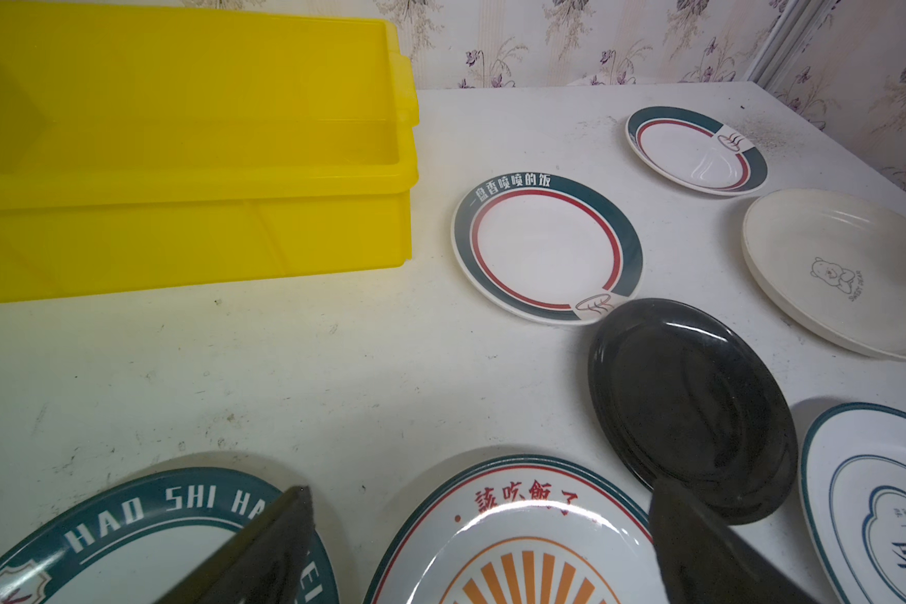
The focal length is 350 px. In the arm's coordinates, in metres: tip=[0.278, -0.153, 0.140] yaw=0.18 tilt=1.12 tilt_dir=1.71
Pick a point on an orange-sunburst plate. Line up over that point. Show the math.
Orange-sunburst plate: at (525, 562)
Where the gripper would land: (460, 549)
Offset right in the image ≈ 0.037 m
Offset up in the image ≈ -0.006 m
Image right, in the arm's axes = (cos(yaw), sin(yaw)) = (cos(0.18), sin(0.18)) = (0.984, 0.179)
Image up, in the arm's axes = (-sin(yaw), cos(yaw)) = (-0.179, 0.984)
Move = offset right * image right + offset up * image up = 0.037 * (0.984, 0.179) + (-0.006) * (-0.179, 0.984) = (0.037, 0.001) m
Goal = tip + move = (0.278, -0.153) + (0.037, 0.001) = (0.315, -0.152) m
Distance to move = sqrt(0.037^2 + 0.001^2) = 0.037 m
Lined up before the move (within 0.02 m)? 0.037 >= 0.02, so no
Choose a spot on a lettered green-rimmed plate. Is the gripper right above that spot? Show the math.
Lettered green-rimmed plate: at (129, 536)
Where the gripper would land: (460, 549)
Offset right in the image ≈ -0.170 m
Offset up in the image ≈ 0.005 m
Image right, in the arm's axes = (cos(yaw), sin(yaw)) = (cos(0.18), sin(0.18)) = (0.984, 0.179)
Image up, in the arm's axes = (-sin(yaw), cos(yaw)) = (-0.179, 0.984)
Move = offset right * image right + offset up * image up = -0.170 * (0.984, 0.179) + 0.005 * (-0.179, 0.984) = (-0.168, -0.026) m
Goal = tip + move = (0.278, -0.153) + (-0.168, -0.026) = (0.110, -0.179) m
Distance to move = sqrt((-0.168)^2 + (-0.026)^2) = 0.170 m
Lined up (within 0.02 m)? 0.170 >= 0.02, so no
